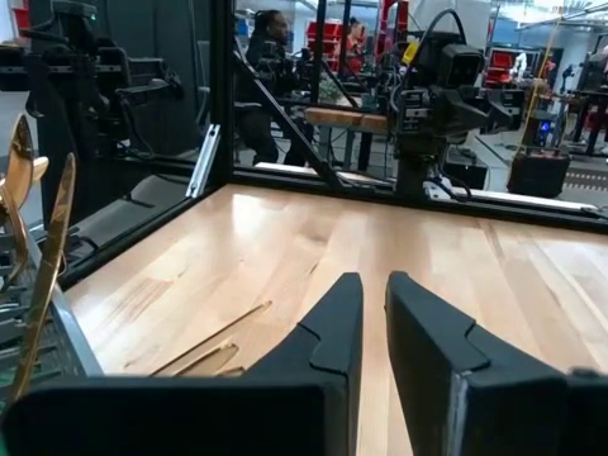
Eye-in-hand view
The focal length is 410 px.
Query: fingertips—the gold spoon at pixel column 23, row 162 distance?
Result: 242 mm
